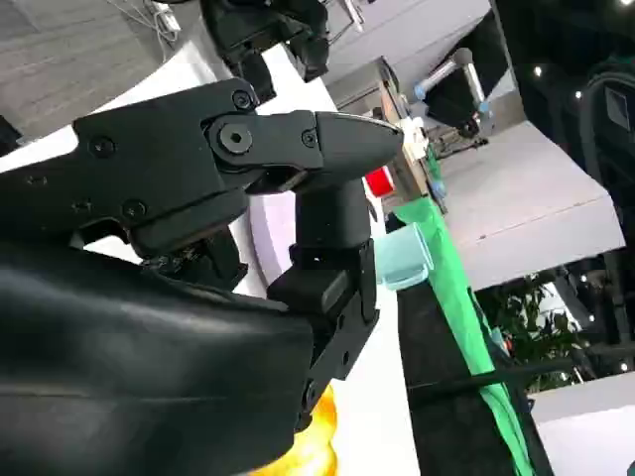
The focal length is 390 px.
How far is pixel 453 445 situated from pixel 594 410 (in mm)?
1619

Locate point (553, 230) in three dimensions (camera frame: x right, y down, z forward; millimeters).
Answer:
(1446, -69, 2371)

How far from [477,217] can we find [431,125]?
0.702 m

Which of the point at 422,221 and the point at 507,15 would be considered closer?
the point at 422,221

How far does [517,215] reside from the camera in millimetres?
2396

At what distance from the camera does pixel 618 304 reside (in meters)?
4.328

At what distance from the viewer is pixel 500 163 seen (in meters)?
2.817

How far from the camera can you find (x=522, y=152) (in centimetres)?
278.7

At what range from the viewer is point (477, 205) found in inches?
102.65

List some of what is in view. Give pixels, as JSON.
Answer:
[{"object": "bread", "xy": [317, 435]}]

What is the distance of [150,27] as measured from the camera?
5.024 ft

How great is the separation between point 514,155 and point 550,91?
969mm

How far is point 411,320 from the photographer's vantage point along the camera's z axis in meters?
0.918

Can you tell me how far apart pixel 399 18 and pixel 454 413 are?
2.614m

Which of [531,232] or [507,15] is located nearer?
[531,232]

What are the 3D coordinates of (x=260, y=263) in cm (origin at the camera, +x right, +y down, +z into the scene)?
(-4.4, 1.7, 30.1)

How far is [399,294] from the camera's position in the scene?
98.9 centimetres

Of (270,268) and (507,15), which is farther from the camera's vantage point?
(507,15)
